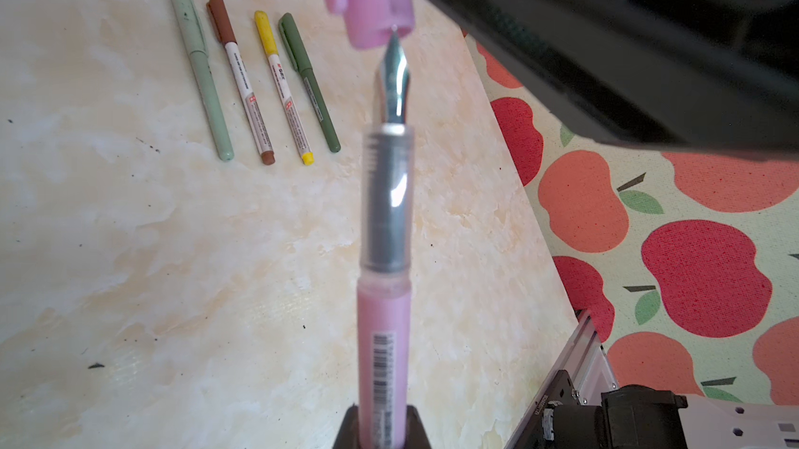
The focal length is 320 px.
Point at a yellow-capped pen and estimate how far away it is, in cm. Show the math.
Pixel: (261, 19)
Endpoints: (258, 10), (308, 165)
Apparent span = √((308 - 258)² + (165 - 10)²) = 163 px
Real span ≈ 14.4 cm
Distance from the camera = focal length · real span / apparent span = 320 · 14.4 / 163 = 28.3 cm
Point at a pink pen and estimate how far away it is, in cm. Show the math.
Pixel: (384, 286)
Endpoints: (358, 280), (410, 281)
Apparent span = √((410 - 358)² + (281 - 280)²) = 52 px
Real span ≈ 1.0 cm
Distance from the camera = focal length · real span / apparent span = 320 · 1.0 / 52 = 6.2 cm
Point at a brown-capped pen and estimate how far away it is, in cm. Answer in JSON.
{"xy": [216, 4], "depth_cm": 26.7}
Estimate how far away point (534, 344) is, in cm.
46.6
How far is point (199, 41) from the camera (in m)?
0.246
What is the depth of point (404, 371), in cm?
6.9
